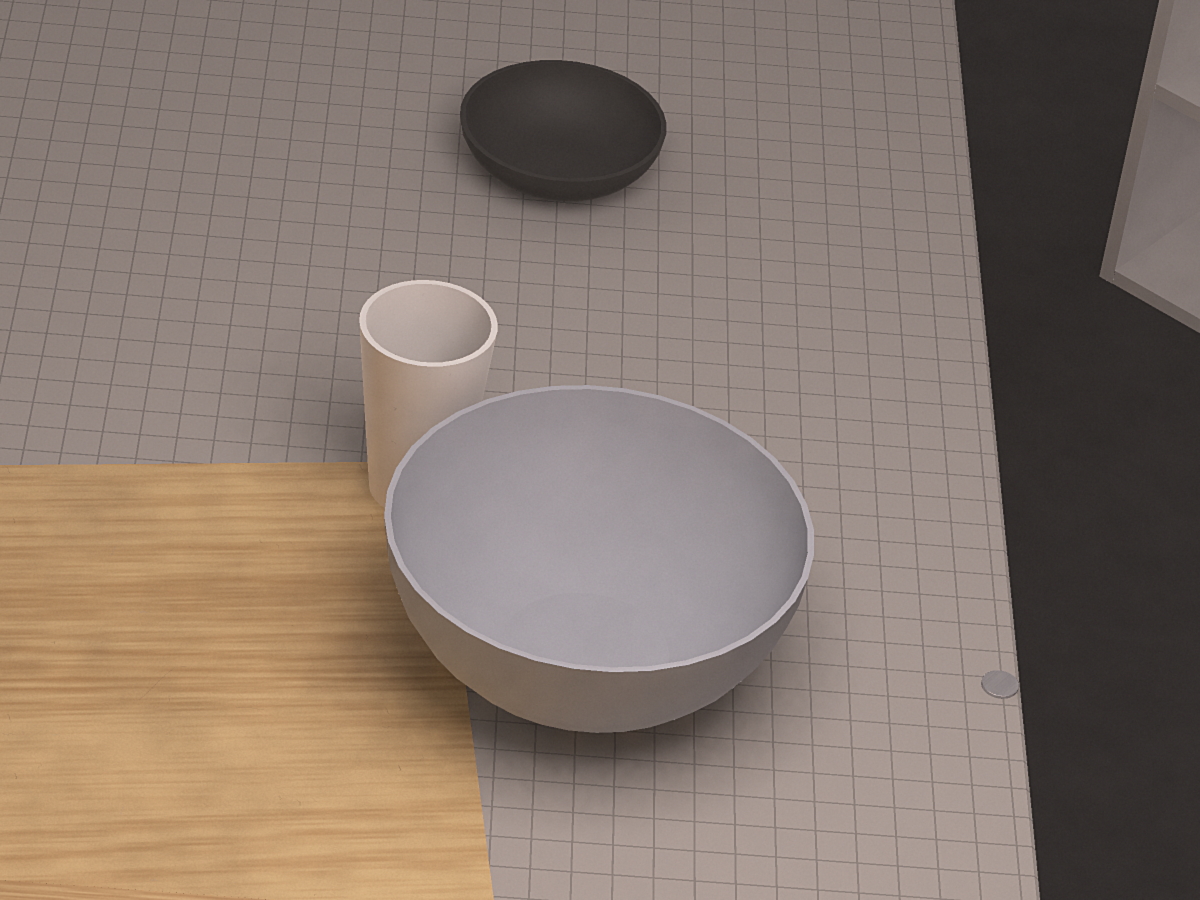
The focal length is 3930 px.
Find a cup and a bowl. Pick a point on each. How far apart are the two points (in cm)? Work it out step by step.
Cup: at (419, 366), depth ≈ 186.4 cm
Bowl: at (562, 129), depth ≈ 219.2 cm
Offset across the image ≈ 15.4 cm
Depth offset = 219.2 − 186.4 = 32.8 cm
Distance = √(offset across the image² + depth offset²) = √(15.4² + 32.8²) = 36.2 cm
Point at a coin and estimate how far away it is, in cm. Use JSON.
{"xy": [1000, 684], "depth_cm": 188.2}
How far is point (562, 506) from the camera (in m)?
1.911
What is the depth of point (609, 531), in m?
1.913
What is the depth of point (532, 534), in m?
1.907
